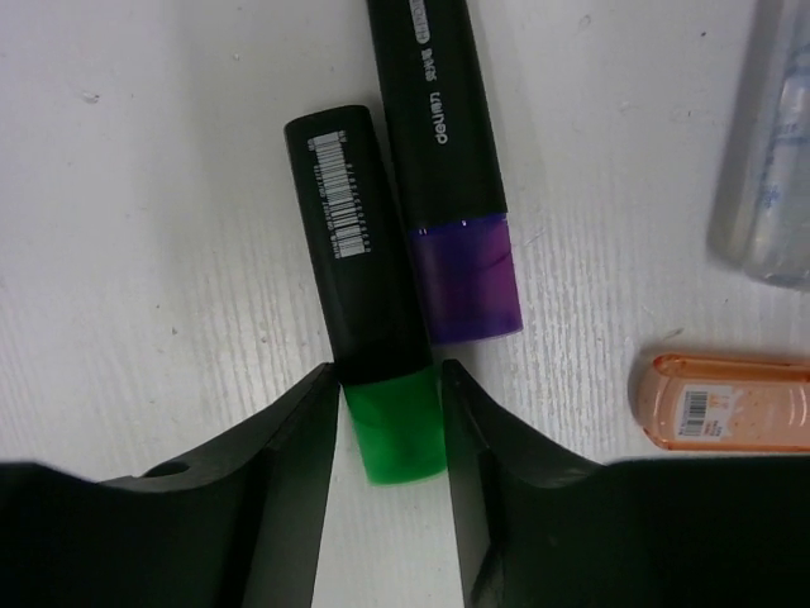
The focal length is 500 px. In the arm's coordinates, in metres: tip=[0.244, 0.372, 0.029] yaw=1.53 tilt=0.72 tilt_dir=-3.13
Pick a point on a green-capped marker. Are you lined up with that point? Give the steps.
Green-capped marker: pixel (362, 293)
Spot straight below the gripper: (390, 372)
Error right in the image ≈ -0.006 m
Error up in the image ≈ 0.025 m
Image right, in the arm's axes = (cos(yaw), sin(yaw)) = (cos(1.53), sin(1.53)) = (0.041, 0.999)
Image up, in the arm's axes = (-sin(yaw), cos(yaw)) = (-0.999, 0.041)
Move = error right × image right + error up × image up = -0.006 × (0.041, 0.999) + 0.025 × (-0.999, 0.041) = (-0.025, -0.005) m
New position = tip + move = (0.244, 0.372) + (-0.025, -0.005) = (0.219, 0.367) m
Distance to move = √((-0.025)² + (-0.005)²) = 0.025 m
Lined up (within 0.02 m)? 0.025 ≥ 0.02, so no
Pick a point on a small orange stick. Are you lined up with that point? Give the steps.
Small orange stick: pixel (728, 402)
Spot straight below the gripper: (390, 372)
Error right in the image ≈ 0.092 m
Error up in the image ≈ -0.005 m
Image right, in the arm's axes = (cos(yaw), sin(yaw)) = (cos(1.53), sin(1.53)) = (0.041, 0.999)
Image up, in the arm's axes = (-sin(yaw), cos(yaw)) = (-0.999, 0.041)
Move = error right × image right + error up × image up = 0.092 × (0.041, 0.999) + (-0.005) × (-0.999, 0.041) = (0.009, 0.092) m
New position = tip + move = (0.244, 0.372) + (0.009, 0.092) = (0.253, 0.464) m
Distance to move = √(0.009² + 0.092²) = 0.092 m
Lined up (within 0.02 m)? 0.092 ≥ 0.02, so no
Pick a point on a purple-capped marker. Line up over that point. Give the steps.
Purple-capped marker: pixel (443, 165)
Spot straight below the gripper: (390, 372)
Error right in the image ≈ 0.016 m
Error up in the image ≈ 0.058 m
Image right, in the arm's axes = (cos(yaw), sin(yaw)) = (cos(1.53), sin(1.53)) = (0.041, 0.999)
Image up, in the arm's axes = (-sin(yaw), cos(yaw)) = (-0.999, 0.041)
Move = error right × image right + error up × image up = 0.016 × (0.041, 0.999) + 0.058 × (-0.999, 0.041) = (-0.057, 0.018) m
New position = tip + move = (0.244, 0.372) + (-0.057, 0.018) = (0.187, 0.390) m
Distance to move = √((-0.057)² + 0.018²) = 0.060 m
Already lined up (within 0.02 m)? 0.060 ≥ 0.02, so no
